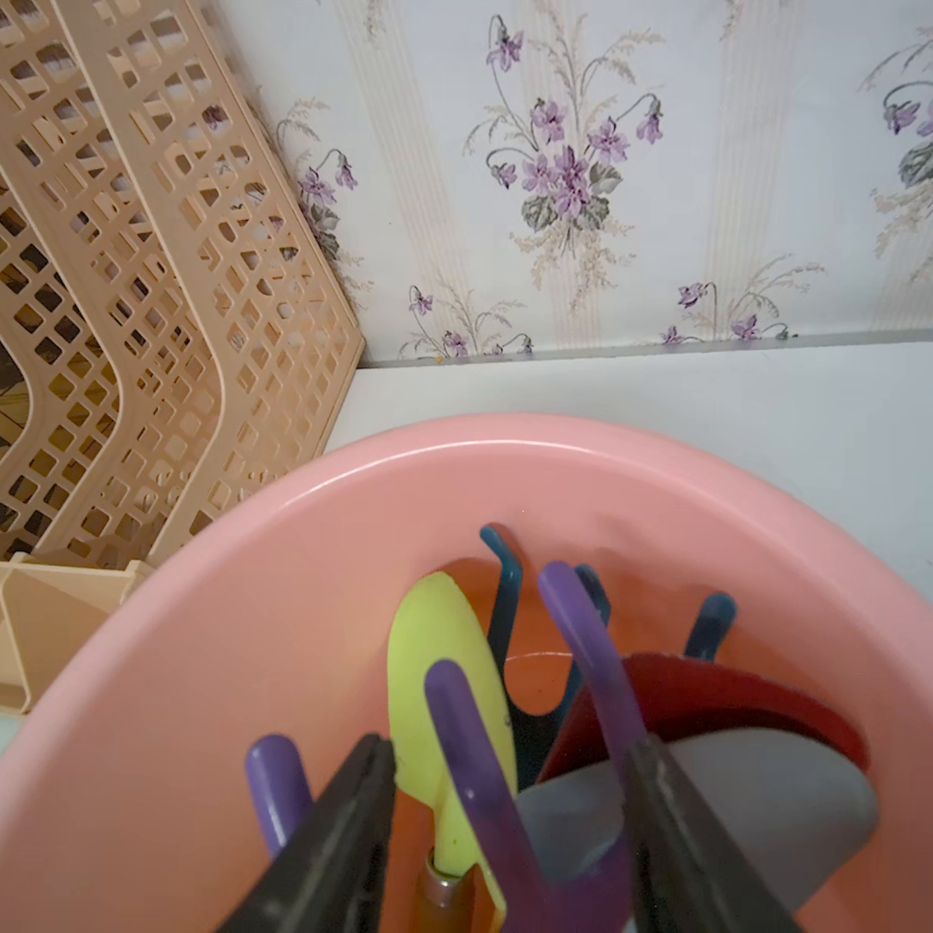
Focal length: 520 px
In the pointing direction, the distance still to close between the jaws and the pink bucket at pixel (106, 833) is 1.4 cm.
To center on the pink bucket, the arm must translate left.
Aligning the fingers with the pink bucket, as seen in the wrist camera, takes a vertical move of 4.6 cm down.
